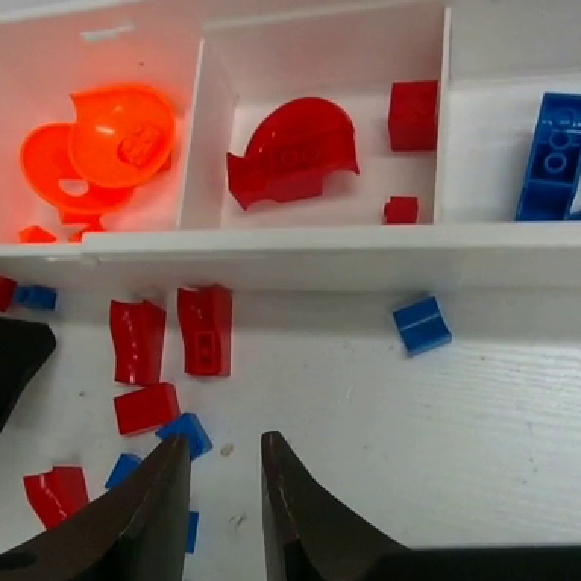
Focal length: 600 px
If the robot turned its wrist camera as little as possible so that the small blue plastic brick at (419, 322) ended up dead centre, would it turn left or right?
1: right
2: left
1
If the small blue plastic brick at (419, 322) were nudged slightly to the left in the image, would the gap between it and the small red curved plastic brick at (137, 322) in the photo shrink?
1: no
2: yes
2
